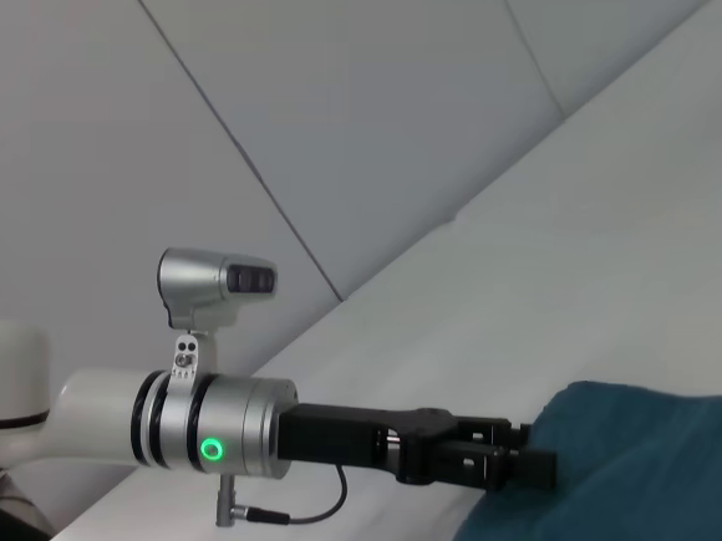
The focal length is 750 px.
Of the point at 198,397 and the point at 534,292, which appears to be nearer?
the point at 198,397

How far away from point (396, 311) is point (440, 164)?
0.25 metres

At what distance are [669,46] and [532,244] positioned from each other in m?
0.44

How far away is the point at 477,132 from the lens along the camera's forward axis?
954 mm

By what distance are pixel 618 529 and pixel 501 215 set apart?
0.51 meters

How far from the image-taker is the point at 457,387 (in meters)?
0.58

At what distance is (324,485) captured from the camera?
0.57 meters

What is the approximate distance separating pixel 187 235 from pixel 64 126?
16.4 centimetres

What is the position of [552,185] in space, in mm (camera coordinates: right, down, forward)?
(204, -90, 809)

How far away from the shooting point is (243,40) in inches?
32.33

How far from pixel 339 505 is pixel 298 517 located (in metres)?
0.04

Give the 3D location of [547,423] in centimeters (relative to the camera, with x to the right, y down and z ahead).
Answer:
(10.7, 8.8, 43.7)

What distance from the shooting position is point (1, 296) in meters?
0.77

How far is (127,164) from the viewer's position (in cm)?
78.5

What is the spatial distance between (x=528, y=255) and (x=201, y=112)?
1.240ft

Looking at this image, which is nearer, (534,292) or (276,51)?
(534,292)

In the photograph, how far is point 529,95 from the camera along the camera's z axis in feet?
3.20

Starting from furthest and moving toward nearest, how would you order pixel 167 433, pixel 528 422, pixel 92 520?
1. pixel 92 520
2. pixel 528 422
3. pixel 167 433

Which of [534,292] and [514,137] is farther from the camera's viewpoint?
[514,137]

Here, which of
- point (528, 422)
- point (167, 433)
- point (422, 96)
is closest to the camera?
point (167, 433)

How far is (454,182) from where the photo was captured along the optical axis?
37.50 inches

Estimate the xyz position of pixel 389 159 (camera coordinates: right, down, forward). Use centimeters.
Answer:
(3.4, -13.4, 91.1)

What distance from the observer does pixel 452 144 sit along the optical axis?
943 millimetres
